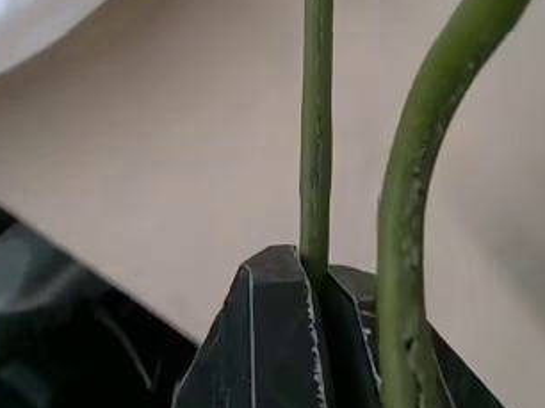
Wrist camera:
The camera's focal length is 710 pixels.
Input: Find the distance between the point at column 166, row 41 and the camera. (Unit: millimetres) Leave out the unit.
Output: 175
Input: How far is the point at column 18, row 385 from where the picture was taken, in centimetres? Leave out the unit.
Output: 37.2
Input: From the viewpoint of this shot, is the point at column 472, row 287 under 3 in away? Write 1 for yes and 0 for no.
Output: 0
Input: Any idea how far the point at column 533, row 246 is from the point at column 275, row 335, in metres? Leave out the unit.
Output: 0.084
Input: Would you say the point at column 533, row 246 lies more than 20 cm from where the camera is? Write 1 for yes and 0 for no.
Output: 0
